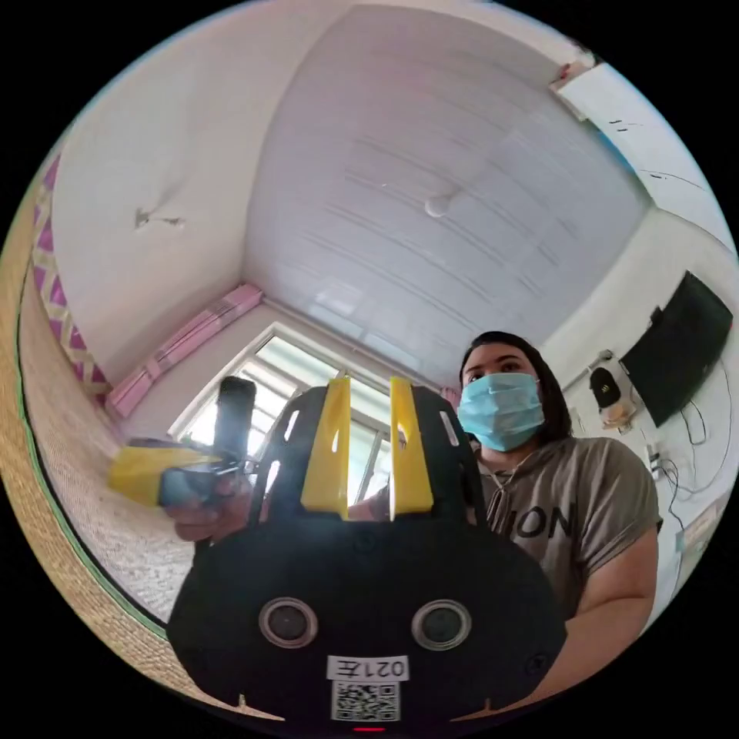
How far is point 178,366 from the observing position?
1.680m

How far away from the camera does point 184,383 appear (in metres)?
1.630
